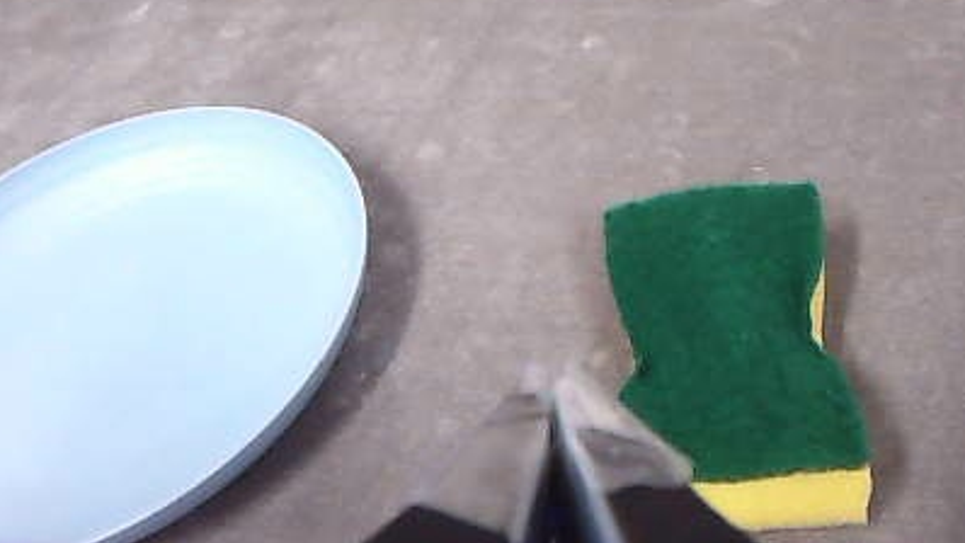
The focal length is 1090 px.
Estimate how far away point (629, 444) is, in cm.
10.9
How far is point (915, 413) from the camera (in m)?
0.312
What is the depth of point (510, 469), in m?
0.104
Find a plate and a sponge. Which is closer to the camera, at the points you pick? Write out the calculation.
Plate: pixel (88, 328), depth ~ 40.6 cm
Sponge: pixel (735, 345), depth ~ 30.2 cm
Compare the depths: 30.2 < 40.6
Closer: sponge
